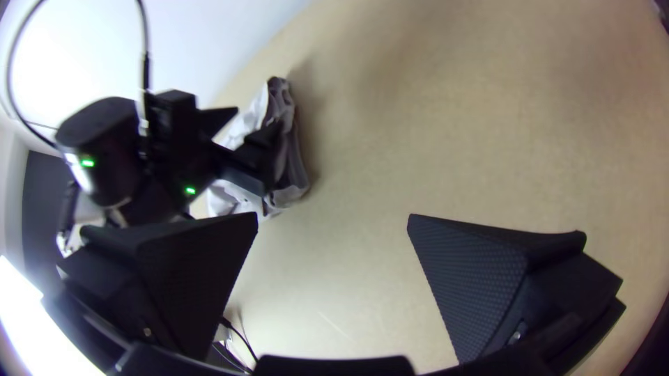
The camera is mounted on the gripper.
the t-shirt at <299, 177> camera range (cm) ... 33.0
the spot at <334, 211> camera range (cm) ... 28.4
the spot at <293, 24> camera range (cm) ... 43.7
